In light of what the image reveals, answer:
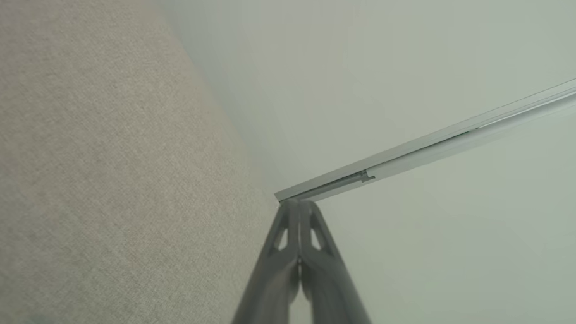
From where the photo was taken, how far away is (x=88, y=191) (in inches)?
7.35

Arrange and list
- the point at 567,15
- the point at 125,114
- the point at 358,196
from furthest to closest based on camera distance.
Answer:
the point at 358,196 → the point at 567,15 → the point at 125,114

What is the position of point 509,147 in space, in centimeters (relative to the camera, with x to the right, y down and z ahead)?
(52.3, -3.6, 70.0)

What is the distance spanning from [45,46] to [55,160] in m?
0.08

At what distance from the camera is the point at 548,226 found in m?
0.78

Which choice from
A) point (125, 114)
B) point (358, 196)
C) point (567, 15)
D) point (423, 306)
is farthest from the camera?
point (423, 306)

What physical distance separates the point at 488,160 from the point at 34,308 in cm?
83.8

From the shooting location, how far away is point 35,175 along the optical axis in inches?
6.45

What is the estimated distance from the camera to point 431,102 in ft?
2.21

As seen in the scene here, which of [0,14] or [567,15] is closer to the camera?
[0,14]

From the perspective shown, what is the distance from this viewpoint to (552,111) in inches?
25.37

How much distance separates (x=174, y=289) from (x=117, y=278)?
0.04 metres

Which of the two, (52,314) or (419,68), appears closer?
(52,314)

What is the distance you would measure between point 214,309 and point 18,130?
0.17m

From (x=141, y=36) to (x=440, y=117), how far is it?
610mm

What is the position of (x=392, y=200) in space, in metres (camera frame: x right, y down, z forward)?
(0.275, 0.101, 0.798)

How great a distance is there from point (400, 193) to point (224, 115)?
538mm

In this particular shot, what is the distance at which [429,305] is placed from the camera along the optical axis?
952mm

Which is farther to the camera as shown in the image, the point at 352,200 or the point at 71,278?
the point at 352,200

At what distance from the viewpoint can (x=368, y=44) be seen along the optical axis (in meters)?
0.64

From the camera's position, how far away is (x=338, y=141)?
738 millimetres

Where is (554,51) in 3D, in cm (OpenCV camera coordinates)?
(53.4, -22.4, 59.5)

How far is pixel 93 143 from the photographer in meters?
0.20
